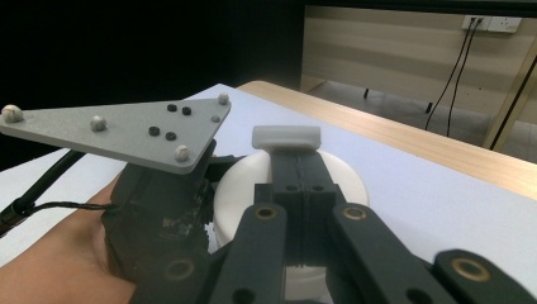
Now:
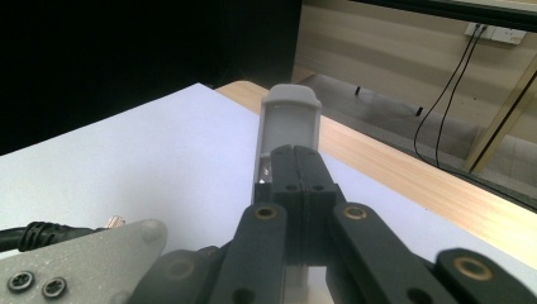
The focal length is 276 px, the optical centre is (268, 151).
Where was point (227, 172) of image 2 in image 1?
[251, 143]
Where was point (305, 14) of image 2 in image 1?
[309, 25]
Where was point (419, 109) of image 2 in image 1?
[429, 106]
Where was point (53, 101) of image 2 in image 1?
hidden
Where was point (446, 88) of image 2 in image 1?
[449, 81]
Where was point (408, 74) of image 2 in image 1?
[412, 71]
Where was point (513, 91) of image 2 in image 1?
[517, 78]
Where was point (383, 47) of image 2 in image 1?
[385, 48]
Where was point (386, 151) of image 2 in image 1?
[385, 122]
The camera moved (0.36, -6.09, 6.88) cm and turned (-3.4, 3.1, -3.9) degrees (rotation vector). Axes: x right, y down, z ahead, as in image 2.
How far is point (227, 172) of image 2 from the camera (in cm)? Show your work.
In image 1: (251, 143)
Lens distortion: small
With the camera's turn undone = (251, 143) rotated by (3.4, -3.1, 3.9) degrees = (237, 125)
Disparity in y = 125 - 172 = -47 px
Pixels from centre = 125 - 151 = -26 px
Depth = (focal length * move down - pixels from centre * move ahead) / disparity = (276 * (-6.09) - (-26) * 6.88) / (-47) = (-1680.84 - (-178.88)) / (-47) = -1501.96 / (-47) = 32.0 cm
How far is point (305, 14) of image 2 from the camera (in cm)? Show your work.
In image 1: (309, 25)
Lens distortion: small
With the camera's turn undone = (309, 25) rotated by (3.4, -3.1, 3.9) degrees = (304, 8)
Disparity in y = 8 - 14 = -6 px, too small to triangulate
Depth by eye ≈ 141.6 cm
